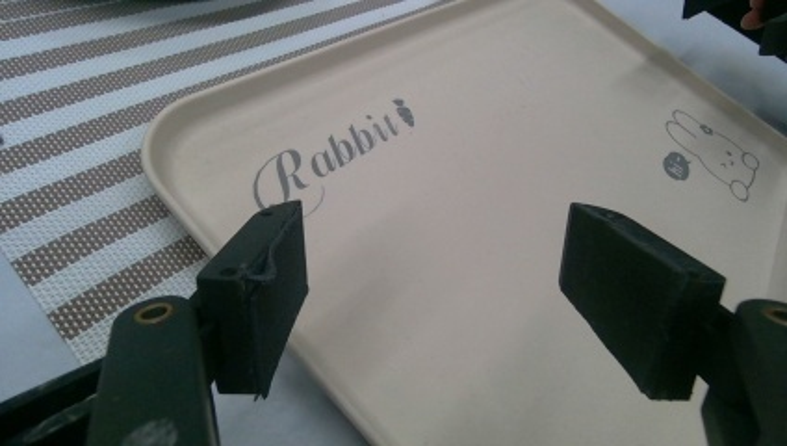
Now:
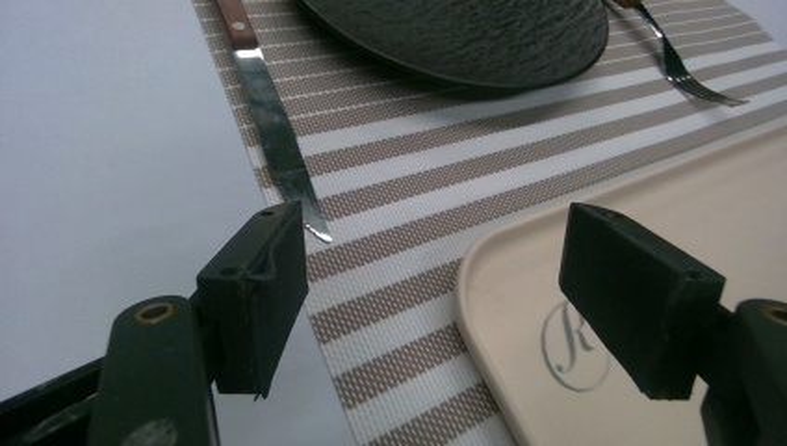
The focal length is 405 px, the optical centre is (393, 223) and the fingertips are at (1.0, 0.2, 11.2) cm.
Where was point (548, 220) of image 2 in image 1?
[259, 87]
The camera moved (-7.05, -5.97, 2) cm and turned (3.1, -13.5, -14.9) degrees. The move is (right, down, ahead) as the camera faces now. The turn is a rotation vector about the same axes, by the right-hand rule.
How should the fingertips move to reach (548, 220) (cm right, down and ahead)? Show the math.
Same point in image 1: (259, 87)
Lens distortion: small
With the camera's turn undone = (259, 87) rotated by (-3.1, 13.5, 14.9) degrees = (393, 99)
Shift in x = 393 - 548 = -155 px
Pixels from centre = 393 - 393 = 0 px
Depth = (focal length * move right - pixels from centre * move ahead) / shift = (405 * (-7.05) - 0 * 2) / (-155) = (-2855.25 - 0) / (-155) = -2855.25 / (-155) = 18.4 cm
Right of the camera = (x - centre x) * depth / focal length = (548 - 393) * 18.4 / 405 = 7.0 cm
Down from the camera = (y - centre y) * depth / focal length = (220 - 223) * 18.4 / 405 = -0.1 cm
From the fingertips = (right, down, depth) - fingertips = (7.0, -0.1, 18.4) - (1.0, 0.2, 11.2) = (6.0, -0.3, 7.2) cm
Between the fingers? no
